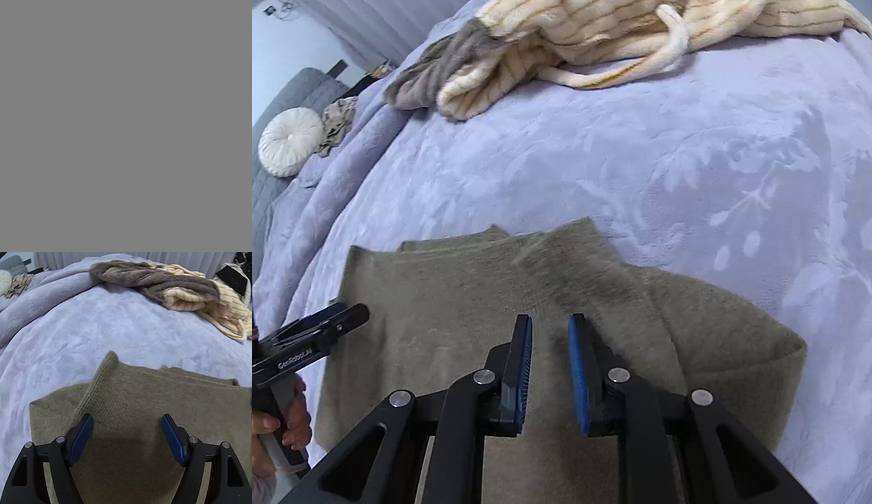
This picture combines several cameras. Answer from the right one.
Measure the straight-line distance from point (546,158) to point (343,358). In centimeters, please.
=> 30.0 cm
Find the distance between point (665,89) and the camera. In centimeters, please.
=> 19.2 cm
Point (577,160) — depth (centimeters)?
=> 19.0 cm
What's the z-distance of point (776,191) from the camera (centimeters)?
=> 13.0 cm
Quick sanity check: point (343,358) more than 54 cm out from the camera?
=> no
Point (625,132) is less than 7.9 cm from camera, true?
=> no
